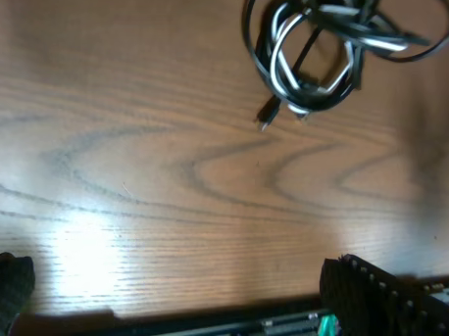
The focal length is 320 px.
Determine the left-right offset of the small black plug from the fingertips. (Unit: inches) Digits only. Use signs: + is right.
3.4

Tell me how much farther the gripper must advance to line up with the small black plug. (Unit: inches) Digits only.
9.0

